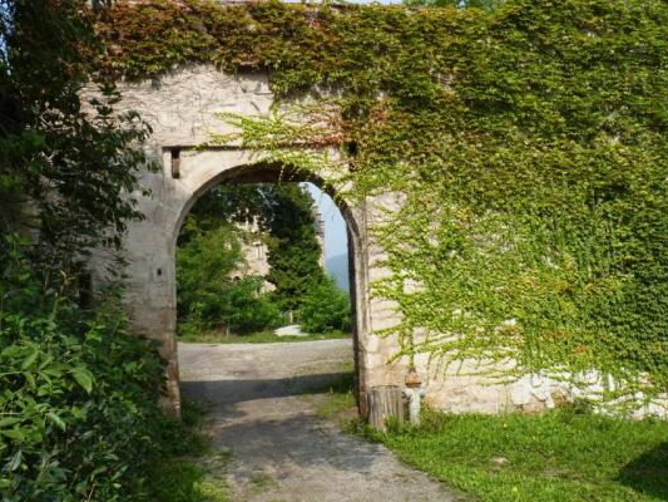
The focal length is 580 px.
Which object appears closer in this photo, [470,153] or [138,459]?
[138,459]

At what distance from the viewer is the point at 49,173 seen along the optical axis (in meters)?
4.09

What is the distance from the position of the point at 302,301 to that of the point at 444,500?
15602mm

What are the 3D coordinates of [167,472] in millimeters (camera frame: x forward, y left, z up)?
(4983, 1421, -1885)

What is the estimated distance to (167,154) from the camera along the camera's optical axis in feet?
21.7

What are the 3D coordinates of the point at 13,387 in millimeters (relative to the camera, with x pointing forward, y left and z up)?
(2180, 1197, -507)

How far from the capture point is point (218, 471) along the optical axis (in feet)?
17.3

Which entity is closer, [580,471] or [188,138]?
[580,471]

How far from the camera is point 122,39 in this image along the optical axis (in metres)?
6.43

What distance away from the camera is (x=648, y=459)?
5335mm

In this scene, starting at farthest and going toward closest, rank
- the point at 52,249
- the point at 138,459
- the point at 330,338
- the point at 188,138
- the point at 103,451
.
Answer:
the point at 330,338, the point at 188,138, the point at 52,249, the point at 138,459, the point at 103,451

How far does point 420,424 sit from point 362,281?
1734 mm

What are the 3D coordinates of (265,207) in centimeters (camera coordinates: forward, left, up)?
(2258, 266, 167)

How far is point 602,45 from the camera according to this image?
7.02m

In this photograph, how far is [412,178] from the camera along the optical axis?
6876 mm

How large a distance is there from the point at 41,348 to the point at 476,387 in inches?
215

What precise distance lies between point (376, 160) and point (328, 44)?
1431 mm

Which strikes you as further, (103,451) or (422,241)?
(422,241)

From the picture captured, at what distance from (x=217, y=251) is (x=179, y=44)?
37.6 feet

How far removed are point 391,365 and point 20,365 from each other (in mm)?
5049

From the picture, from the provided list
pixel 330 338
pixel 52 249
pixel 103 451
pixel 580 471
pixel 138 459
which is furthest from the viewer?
pixel 330 338

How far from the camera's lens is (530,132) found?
23.1ft

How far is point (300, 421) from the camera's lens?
696 centimetres
